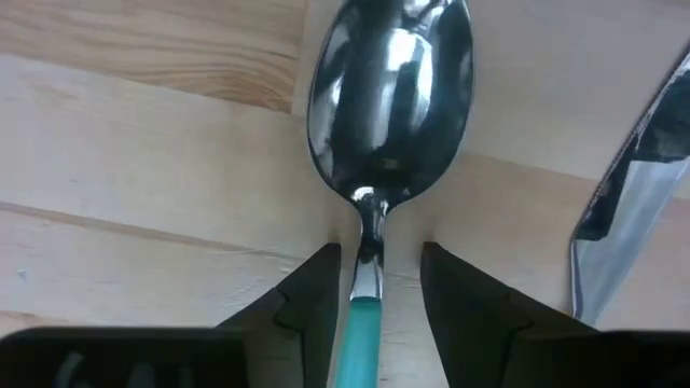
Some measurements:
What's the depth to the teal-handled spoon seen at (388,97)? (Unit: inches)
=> It's 3.2 in away.
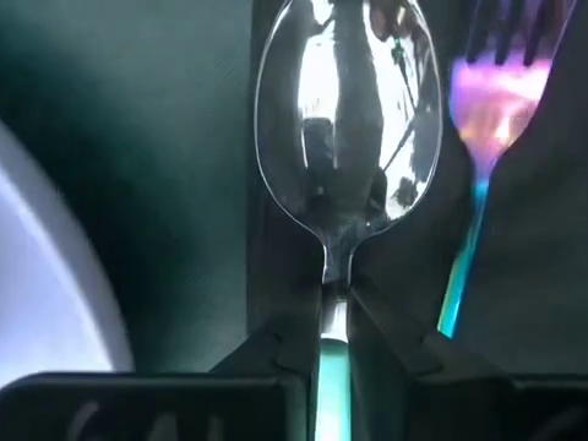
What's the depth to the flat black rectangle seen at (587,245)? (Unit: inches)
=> It's 4.6 in away.
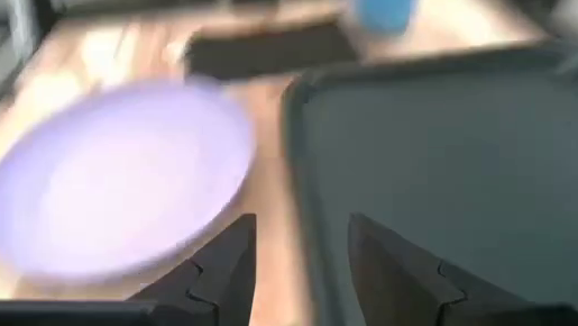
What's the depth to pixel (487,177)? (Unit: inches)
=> It's 13.1 in away.
